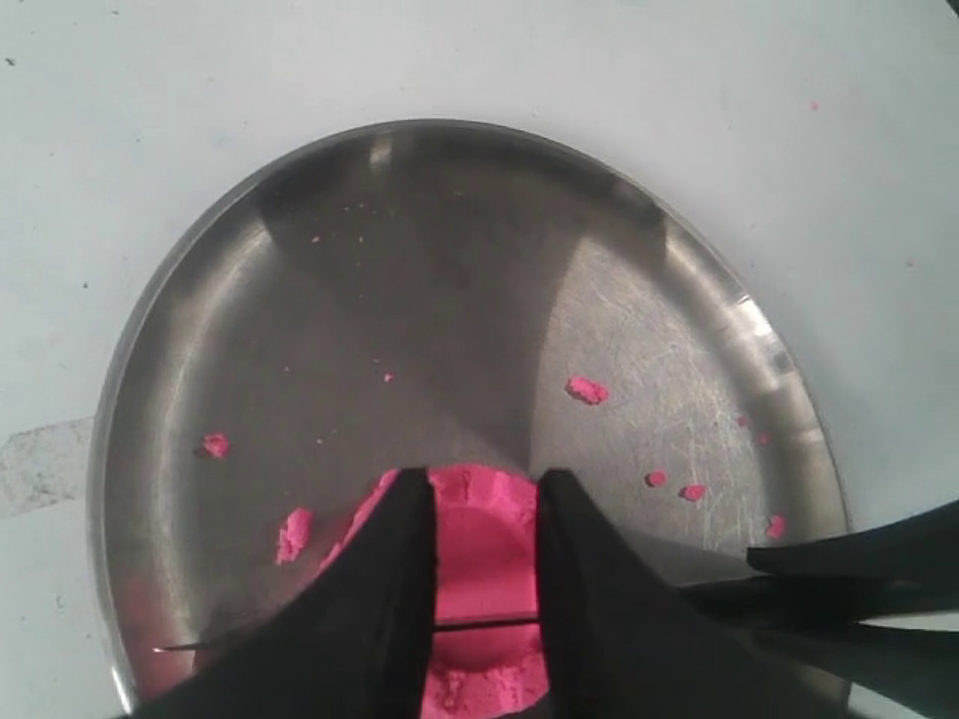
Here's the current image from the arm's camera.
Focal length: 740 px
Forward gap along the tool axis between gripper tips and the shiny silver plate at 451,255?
16.0 cm
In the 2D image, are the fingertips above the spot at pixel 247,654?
Yes
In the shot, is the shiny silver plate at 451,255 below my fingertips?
No
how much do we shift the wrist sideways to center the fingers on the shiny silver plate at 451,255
Left 1.1 cm
